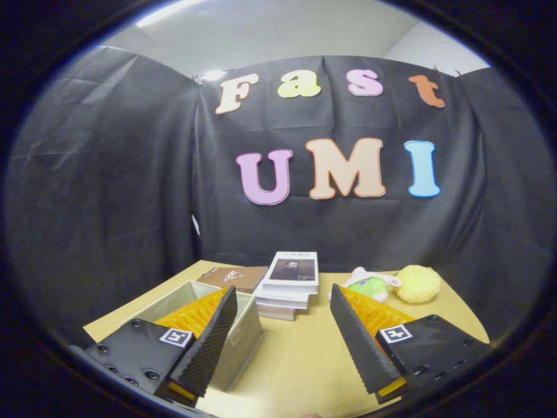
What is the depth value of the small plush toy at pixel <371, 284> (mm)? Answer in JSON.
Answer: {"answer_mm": 446}
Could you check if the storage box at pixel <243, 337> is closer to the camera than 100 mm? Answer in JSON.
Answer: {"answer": false}
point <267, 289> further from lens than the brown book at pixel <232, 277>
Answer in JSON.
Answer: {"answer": false}
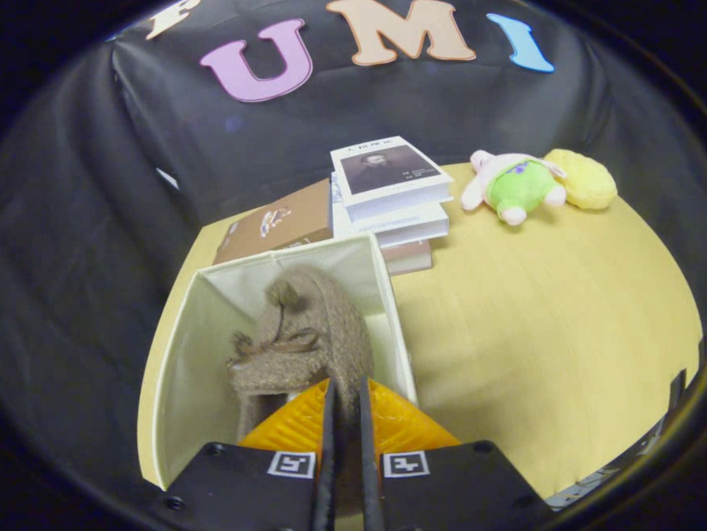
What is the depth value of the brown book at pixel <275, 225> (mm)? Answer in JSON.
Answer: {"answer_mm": 457}
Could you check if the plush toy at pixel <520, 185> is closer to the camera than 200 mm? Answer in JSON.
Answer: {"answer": false}
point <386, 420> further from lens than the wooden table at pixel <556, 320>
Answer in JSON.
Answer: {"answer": false}
